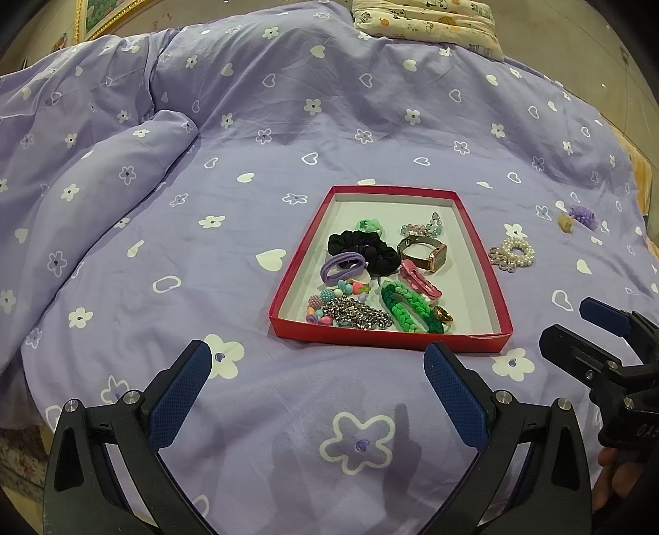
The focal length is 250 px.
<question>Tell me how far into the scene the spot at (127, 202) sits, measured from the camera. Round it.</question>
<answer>Around 42cm.</answer>
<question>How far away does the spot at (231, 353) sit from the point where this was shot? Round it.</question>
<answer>It's 20cm away.</answer>
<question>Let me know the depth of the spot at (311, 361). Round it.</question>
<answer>About 18cm.</answer>
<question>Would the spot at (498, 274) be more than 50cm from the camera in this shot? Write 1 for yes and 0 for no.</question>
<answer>0</answer>
